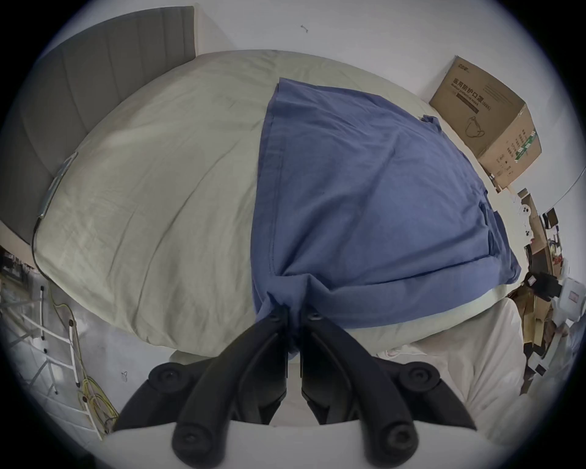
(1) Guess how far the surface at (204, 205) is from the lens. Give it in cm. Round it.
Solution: ~14 cm
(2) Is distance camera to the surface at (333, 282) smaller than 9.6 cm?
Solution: No
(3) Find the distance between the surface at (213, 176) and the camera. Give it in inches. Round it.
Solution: ~6 in
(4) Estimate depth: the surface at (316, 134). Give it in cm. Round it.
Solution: ~21 cm
